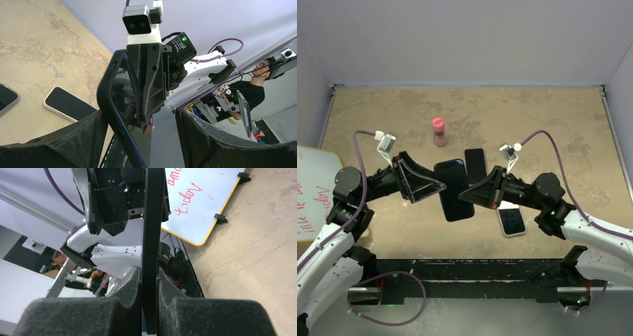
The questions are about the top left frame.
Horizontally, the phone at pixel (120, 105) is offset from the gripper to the left.
